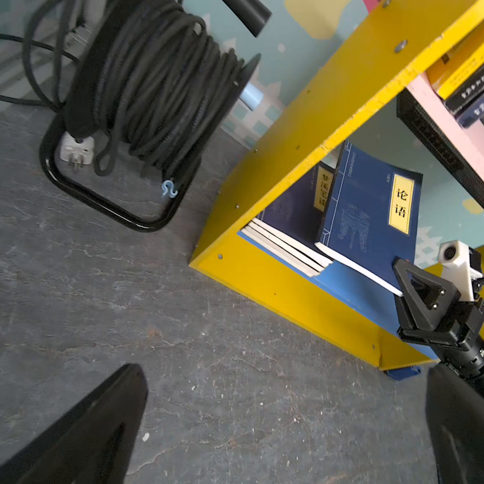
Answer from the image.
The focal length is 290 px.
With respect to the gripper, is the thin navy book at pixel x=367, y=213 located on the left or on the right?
right
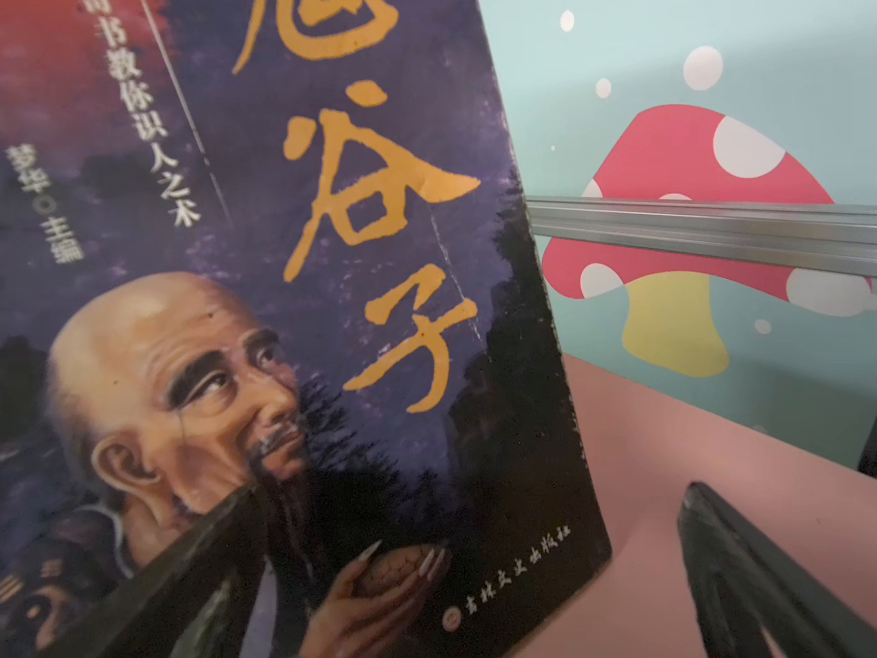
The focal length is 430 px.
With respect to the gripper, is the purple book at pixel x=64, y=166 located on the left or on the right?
left
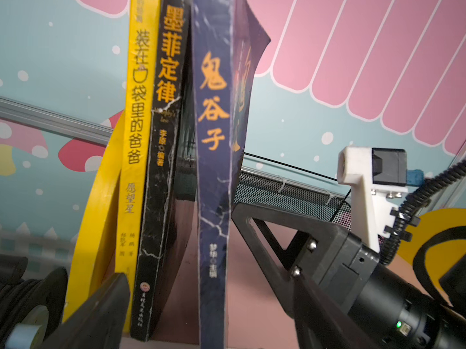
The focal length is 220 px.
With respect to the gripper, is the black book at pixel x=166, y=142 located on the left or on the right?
left
